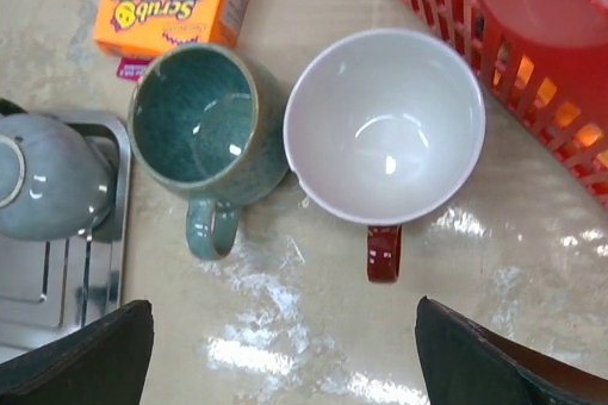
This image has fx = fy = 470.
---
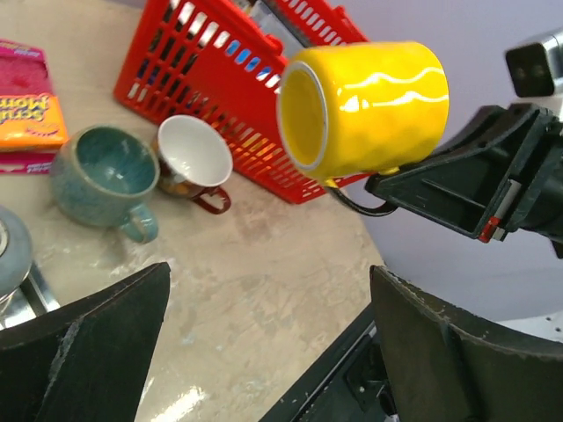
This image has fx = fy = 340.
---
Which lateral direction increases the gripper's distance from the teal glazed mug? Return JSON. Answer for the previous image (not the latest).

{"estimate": "right"}

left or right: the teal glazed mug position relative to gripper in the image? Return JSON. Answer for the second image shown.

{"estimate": "left"}

